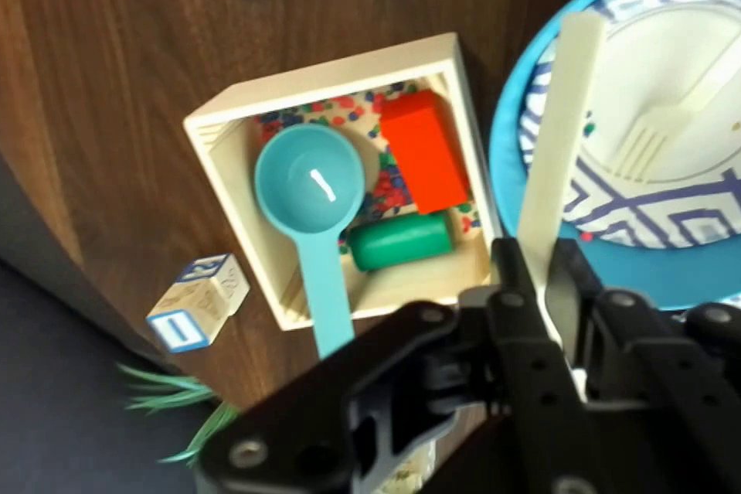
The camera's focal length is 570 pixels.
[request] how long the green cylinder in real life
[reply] The physical length of the green cylinder comes to roughly 0.060 meters.
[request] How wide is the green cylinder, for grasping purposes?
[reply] For the green cylinder, the width is 0.027 meters.
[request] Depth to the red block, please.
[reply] The red block lies at roughly 0.285 meters from the camera.
